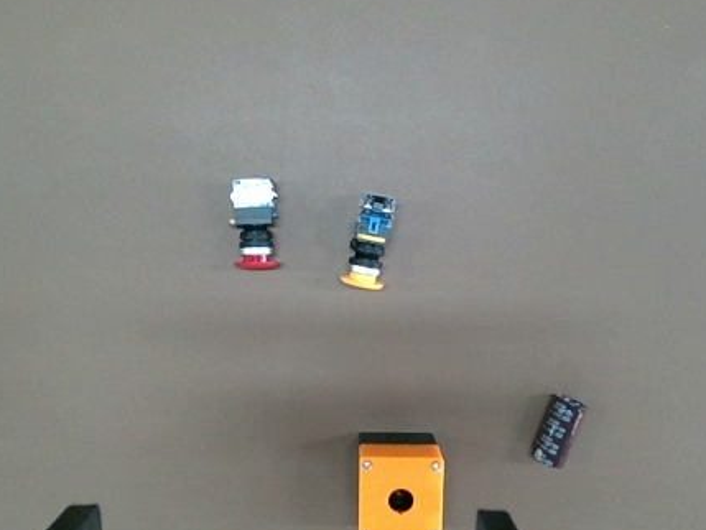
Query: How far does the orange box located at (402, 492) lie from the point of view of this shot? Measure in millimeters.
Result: 557 millimeters.
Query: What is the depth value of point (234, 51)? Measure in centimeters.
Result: 56 centimeters.
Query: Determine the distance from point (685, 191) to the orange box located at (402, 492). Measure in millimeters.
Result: 368 millimeters.
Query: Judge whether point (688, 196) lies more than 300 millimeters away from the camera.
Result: Yes.
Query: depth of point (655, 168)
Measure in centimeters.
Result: 57 centimeters.
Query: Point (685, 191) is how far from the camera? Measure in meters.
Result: 0.58 meters.
